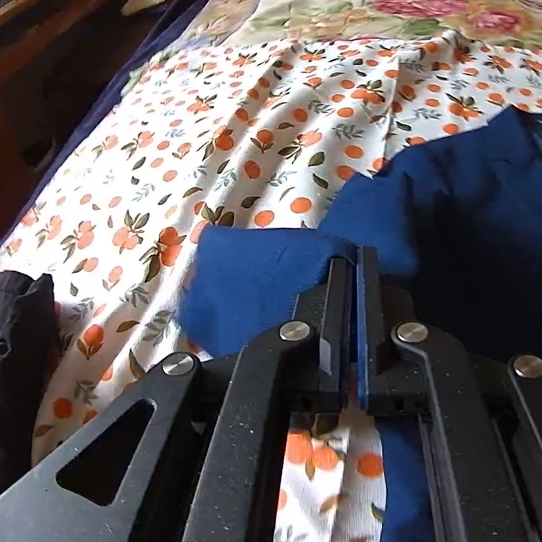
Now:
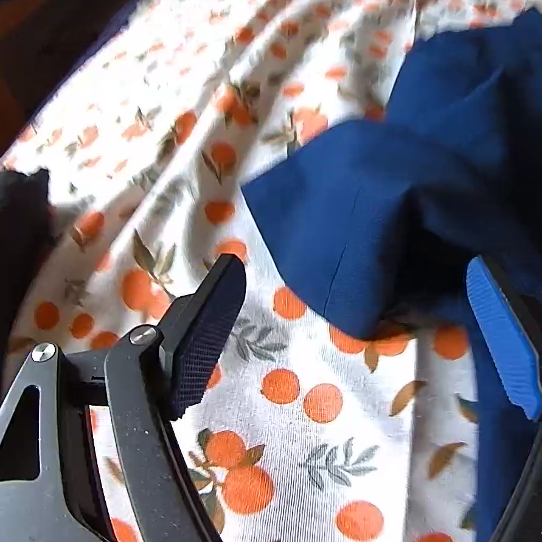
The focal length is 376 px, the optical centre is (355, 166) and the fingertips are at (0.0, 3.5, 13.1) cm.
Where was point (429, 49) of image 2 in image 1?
[393, 178]
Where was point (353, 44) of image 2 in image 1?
[322, 164]
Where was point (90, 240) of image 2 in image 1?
[93, 351]
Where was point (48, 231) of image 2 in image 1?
[56, 332]
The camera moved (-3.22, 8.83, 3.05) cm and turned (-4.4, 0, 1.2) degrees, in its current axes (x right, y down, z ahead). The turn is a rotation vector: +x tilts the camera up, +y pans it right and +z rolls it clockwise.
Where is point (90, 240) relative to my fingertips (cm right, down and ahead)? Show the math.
Same point in image 1: (93, 351)
Lens distortion: too large to triangulate
Depth ~ 20.7 cm
Right of the camera ~ -18.2 cm
Down from the camera ~ 5.1 cm
From the fingertips = (right, down, depth) - fingertips = (-18.2, 5.1, 20.7) - (0.0, 3.5, 13.1) = (-18.2, 1.6, 7.6) cm
Would closing now pinch that exact spot? no
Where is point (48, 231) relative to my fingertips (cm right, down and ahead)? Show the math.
Same point in image 1: (56, 332)
Lens distortion: too large to triangulate
Depth ~ 21.4 cm
Right of the camera ~ -23.7 cm
Down from the camera ~ 5.0 cm
From the fingertips = (right, down, depth) - fingertips = (-23.7, 5.0, 21.4) - (0.0, 3.5, 13.1) = (-23.7, 1.5, 8.3) cm
Would closing now pinch that exact spot? no
